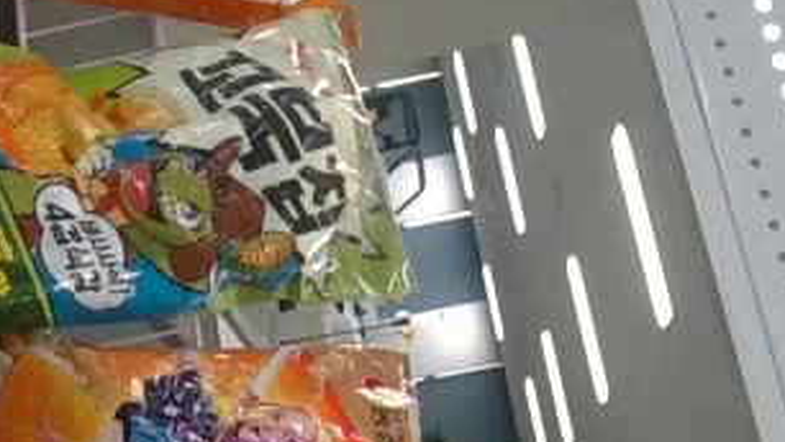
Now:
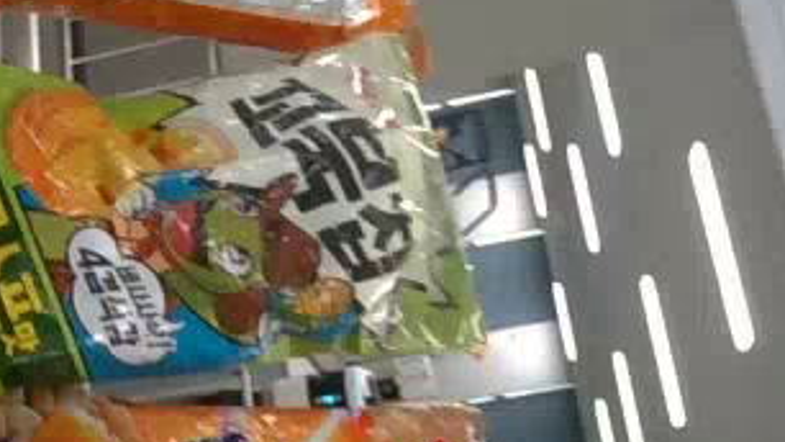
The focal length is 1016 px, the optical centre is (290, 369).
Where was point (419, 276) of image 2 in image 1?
[353, 230]
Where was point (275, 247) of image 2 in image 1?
[223, 203]
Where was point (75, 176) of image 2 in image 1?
[40, 138]
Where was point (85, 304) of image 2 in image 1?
[52, 254]
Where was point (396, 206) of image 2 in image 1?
[332, 167]
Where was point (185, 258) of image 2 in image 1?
[142, 213]
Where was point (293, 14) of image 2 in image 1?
out of view
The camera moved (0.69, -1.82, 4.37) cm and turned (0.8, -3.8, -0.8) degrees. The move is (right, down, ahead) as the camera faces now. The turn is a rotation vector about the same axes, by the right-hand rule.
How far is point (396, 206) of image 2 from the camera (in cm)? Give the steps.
Same point in image 1: (332, 167)
Lens distortion: small
Without the rotation = (332, 167) rotated by (-0.8, 3.8, 0.8) degrees = (402, 182)
Parallax in y = 182 - 206 = -24 px
Pixels from centre = 182 - 369 = -187 px
Depth = (focal length * move down - pixels from centre * move ahead) / parallax = (1016 * (-1.82) - (-187) * 4.37) / (-24) = (-1849.12 - (-817.19)) / (-24) = -1031.93 / (-24) = 43.0 cm
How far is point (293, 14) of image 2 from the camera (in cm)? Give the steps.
Same point in image 1: out of view, so can't triangulate
Estimated depth: about 48.1 cm
